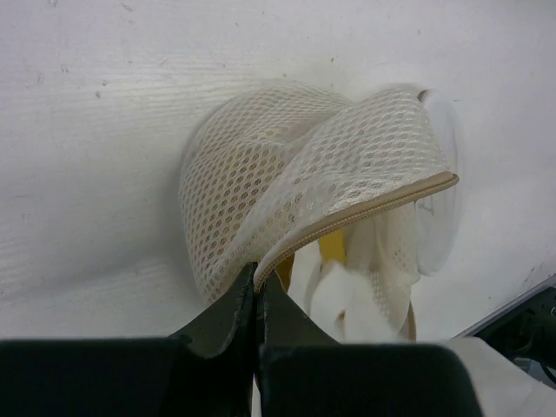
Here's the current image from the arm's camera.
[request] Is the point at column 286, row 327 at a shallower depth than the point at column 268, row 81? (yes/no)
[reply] Yes.
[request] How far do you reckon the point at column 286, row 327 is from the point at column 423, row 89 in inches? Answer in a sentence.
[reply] From the point at column 286, row 327 to the point at column 423, row 89 it is 11.5 in.
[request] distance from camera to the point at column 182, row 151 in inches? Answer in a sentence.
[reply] The point at column 182, row 151 appears at a camera distance of 8.1 in.
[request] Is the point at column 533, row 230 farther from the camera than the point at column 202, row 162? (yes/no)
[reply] Yes.
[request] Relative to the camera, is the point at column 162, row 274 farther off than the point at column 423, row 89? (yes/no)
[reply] No.
